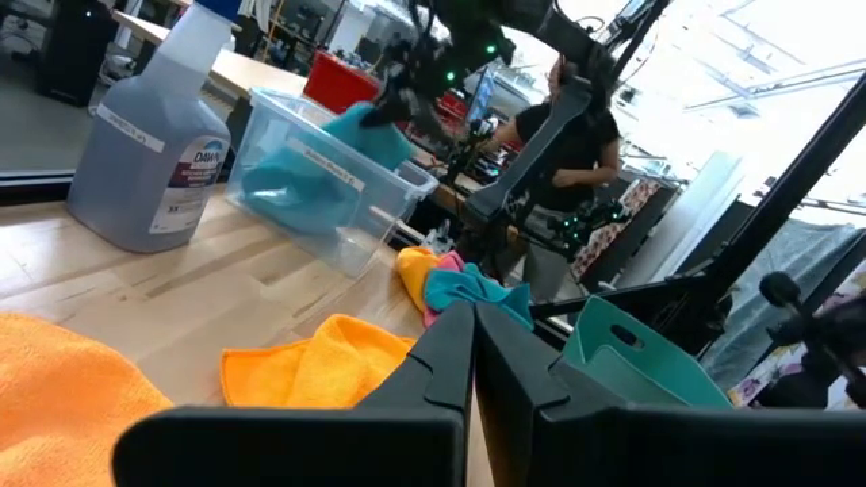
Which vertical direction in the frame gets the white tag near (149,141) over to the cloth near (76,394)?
down
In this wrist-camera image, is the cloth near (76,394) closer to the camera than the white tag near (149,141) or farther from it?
closer
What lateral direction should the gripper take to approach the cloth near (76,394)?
left
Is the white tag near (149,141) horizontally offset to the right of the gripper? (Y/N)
N
